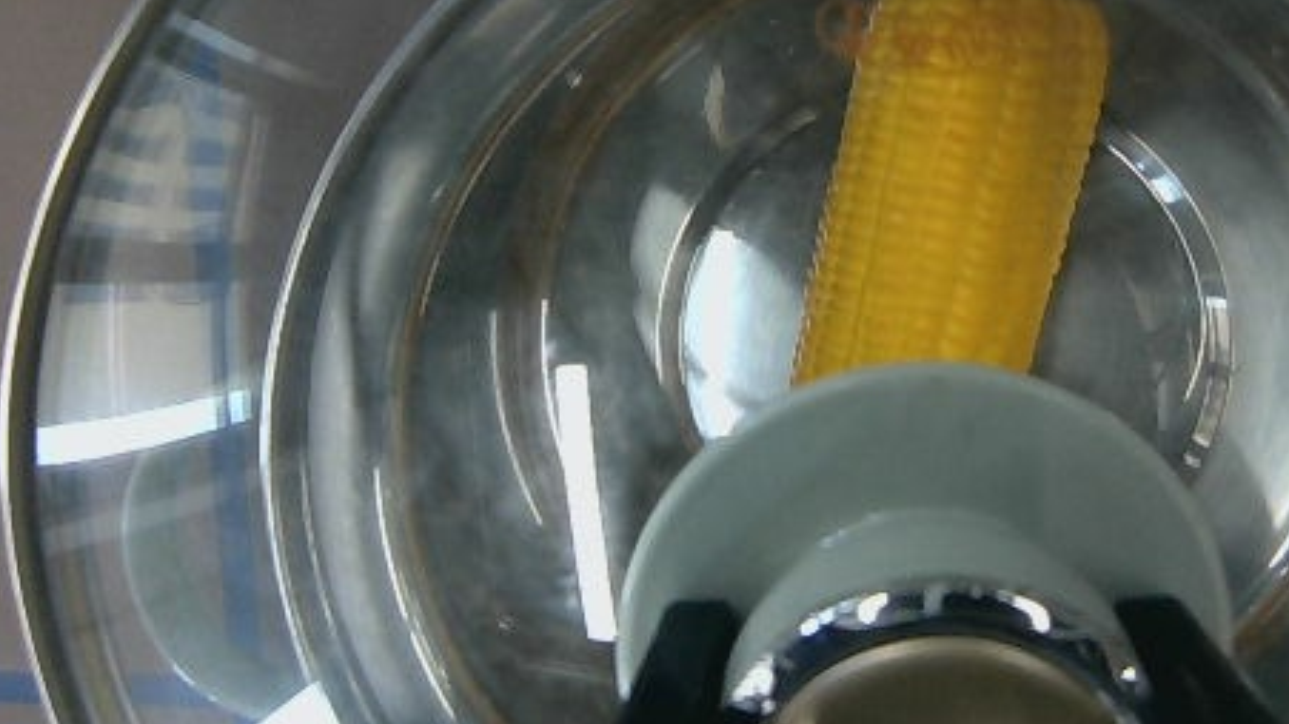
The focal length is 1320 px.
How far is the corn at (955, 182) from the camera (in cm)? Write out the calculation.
Real span: about 4.9 cm
Edges: (835, 157), (1076, 207)
Span in the image = sqrt((1076 - 835)^2 + (207 - 157)^2) = 246 px
Distance from the camera = focal length * real span / span in the image = 1320 * 4.9 / 246 = 26.3 cm
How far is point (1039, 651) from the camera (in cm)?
12.1
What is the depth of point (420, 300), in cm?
23.0
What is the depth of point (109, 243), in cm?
18.6
